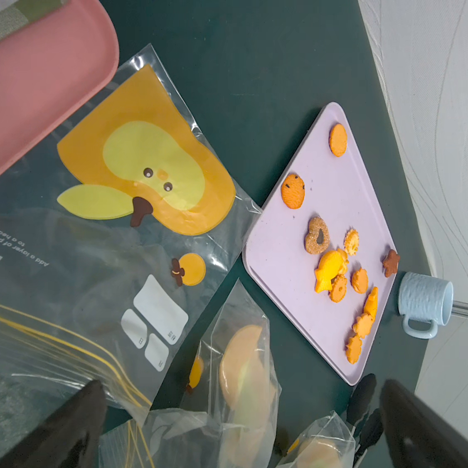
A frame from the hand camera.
| camera-to-lilac tray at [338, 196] distance | 0.428 meters |
| side shift to align with the lilac tray | 0.148 meters to the right |
